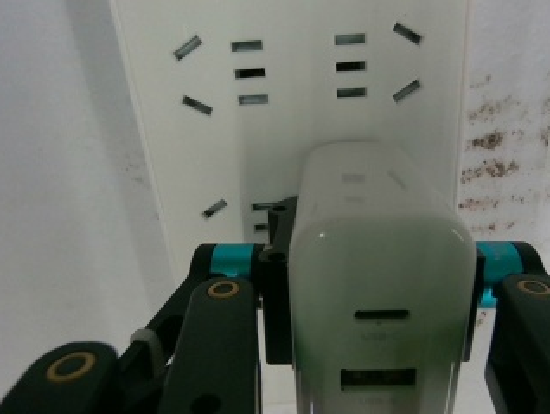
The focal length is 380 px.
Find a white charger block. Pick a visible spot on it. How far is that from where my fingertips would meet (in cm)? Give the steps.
Where the fingertips would meet: pixel (345, 227), depth ≈ 11.2 cm
White charger block: pixel (381, 260), depth ≈ 6.1 cm
Ahead = object depth - fingertip depth = 6.1 - 11.2 = -5.1 cm
Right of the fingertips ≈ 0.2 cm
Down from the fingertips ≈ 0.2 cm
Straight-line distance = √(ahead² + right² + down²) = √((-5.1)² + 0.2² + 0.2²) = 5.1 cm
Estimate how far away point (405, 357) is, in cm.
6.7
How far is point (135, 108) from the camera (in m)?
0.095
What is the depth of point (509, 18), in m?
0.118
